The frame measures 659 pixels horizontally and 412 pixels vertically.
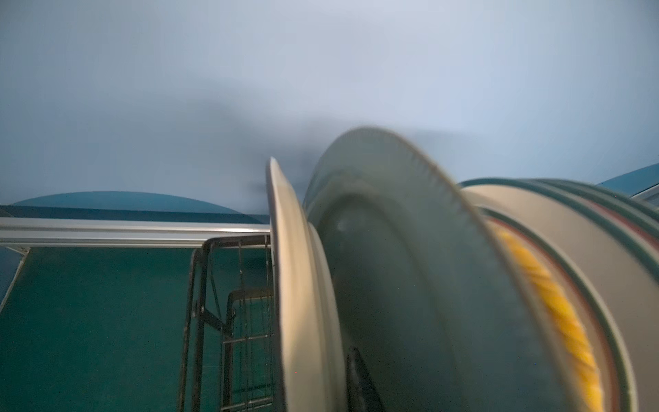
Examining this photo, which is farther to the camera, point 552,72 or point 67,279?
point 67,279

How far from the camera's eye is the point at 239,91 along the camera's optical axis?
228 millimetres

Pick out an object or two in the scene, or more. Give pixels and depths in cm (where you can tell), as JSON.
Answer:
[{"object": "pale green plate", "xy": [410, 267]}, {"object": "cream plate", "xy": [299, 285], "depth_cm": 7.5}]

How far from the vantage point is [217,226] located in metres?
0.39

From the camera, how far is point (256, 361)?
1.245ft

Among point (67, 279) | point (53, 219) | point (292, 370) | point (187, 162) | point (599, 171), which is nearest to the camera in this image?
point (292, 370)

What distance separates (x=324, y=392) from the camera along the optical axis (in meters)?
0.07

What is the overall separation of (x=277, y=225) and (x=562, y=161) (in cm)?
50.8

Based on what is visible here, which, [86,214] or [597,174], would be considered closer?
[86,214]

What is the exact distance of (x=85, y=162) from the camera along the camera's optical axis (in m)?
0.28

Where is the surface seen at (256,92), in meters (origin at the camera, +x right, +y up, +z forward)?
(-0.069, 0.127, 0.232)

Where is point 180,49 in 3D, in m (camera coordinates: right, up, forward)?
(-0.121, 0.140, 0.194)

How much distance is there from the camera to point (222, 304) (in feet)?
1.33

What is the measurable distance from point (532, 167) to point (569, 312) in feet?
1.26

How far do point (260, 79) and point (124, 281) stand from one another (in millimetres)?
389

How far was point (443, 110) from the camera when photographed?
27.0 cm

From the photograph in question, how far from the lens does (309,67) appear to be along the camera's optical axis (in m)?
0.21

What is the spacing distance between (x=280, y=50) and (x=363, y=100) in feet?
0.31
